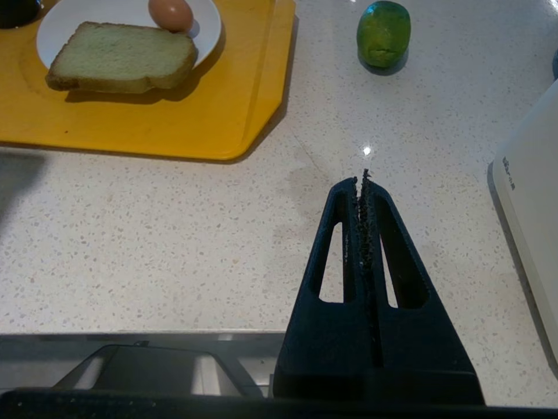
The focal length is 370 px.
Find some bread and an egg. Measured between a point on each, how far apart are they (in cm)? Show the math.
Bread: at (117, 59), depth ≈ 39.0 cm
Egg: at (165, 16), depth ≈ 42.2 cm
Difference in the image plane ≈ 7.2 cm
Depth difference = 42.2 - 39.0 = 3.2 cm
Straight-line distance = sqrt(difference in the image plane^2 + depth difference^2) = sqrt(7.2^2 + 3.2^2) = 7.9 cm
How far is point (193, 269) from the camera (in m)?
0.326
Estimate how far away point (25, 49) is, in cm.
43.1
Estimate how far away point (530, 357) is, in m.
0.314
